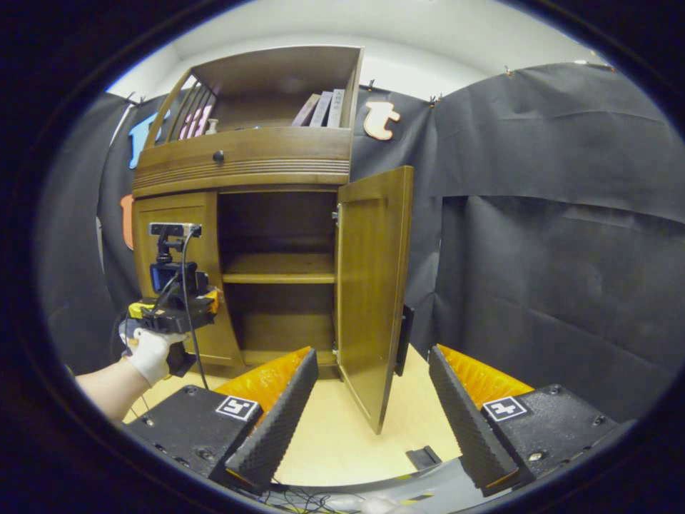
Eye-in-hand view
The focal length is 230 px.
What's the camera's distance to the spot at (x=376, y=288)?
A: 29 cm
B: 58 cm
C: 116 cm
A
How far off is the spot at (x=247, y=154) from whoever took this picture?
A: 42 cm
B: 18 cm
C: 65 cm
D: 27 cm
A
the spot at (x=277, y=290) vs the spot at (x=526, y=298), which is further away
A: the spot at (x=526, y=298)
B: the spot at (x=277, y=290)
B
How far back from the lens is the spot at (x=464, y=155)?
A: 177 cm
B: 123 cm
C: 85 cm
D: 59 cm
C
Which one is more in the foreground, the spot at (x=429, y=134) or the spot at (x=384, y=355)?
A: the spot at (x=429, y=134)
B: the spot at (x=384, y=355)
B
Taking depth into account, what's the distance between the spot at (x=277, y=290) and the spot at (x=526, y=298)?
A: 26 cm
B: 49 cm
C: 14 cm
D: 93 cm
D
